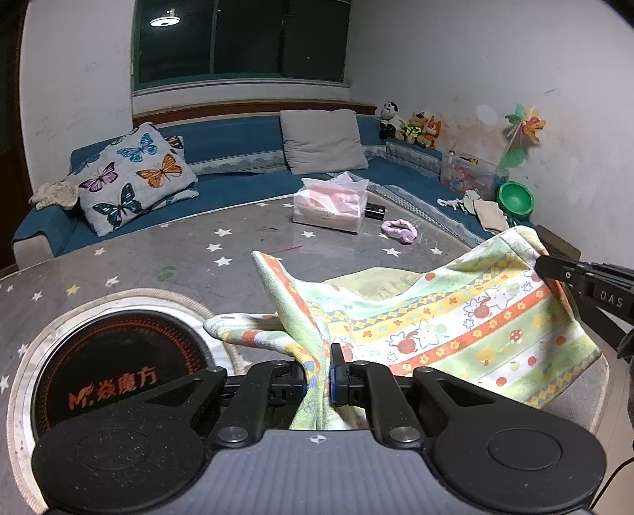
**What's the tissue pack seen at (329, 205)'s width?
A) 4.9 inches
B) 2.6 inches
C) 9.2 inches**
A

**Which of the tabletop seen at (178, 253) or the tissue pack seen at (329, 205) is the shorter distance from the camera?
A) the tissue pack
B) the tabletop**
B

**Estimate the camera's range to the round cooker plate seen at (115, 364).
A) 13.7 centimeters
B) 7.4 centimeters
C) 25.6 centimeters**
C

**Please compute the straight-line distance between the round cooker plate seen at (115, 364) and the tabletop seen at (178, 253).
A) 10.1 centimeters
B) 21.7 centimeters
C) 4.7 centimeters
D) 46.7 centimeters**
B

